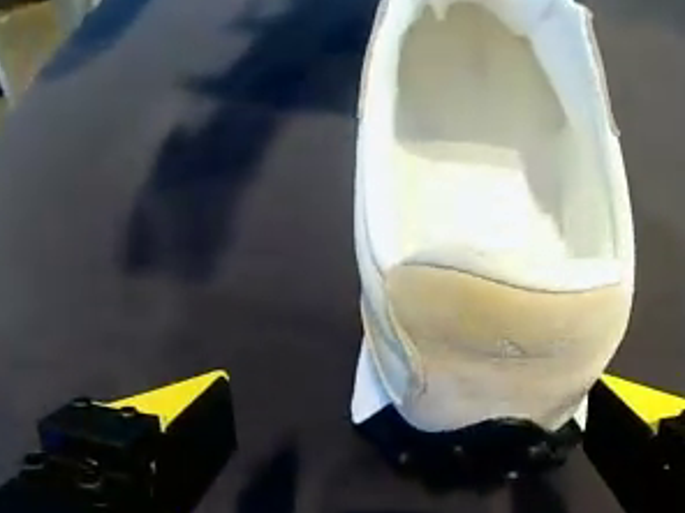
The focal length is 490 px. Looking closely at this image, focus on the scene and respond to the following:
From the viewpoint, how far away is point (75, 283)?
23.6 centimetres

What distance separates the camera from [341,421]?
19.1cm

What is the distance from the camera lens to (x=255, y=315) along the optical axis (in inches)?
8.57

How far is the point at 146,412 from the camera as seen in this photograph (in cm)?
9.1

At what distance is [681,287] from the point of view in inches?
7.69

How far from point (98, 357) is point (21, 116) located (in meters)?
0.23

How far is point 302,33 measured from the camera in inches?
12.62

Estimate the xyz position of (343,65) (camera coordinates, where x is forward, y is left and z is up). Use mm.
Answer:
(296, 1, 122)

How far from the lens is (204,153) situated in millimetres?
270

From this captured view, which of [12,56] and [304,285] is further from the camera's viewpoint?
[12,56]

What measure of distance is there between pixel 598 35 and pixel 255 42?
0.826 feet

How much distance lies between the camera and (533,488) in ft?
0.55

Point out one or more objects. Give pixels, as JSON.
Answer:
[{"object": "shoe", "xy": [494, 167]}]

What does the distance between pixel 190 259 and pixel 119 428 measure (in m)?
0.16

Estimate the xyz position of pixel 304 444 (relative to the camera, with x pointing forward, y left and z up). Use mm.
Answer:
(188, 17, -77)

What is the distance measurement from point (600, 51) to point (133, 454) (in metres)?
0.35

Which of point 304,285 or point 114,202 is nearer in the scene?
point 304,285

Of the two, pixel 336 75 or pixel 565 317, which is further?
pixel 336 75
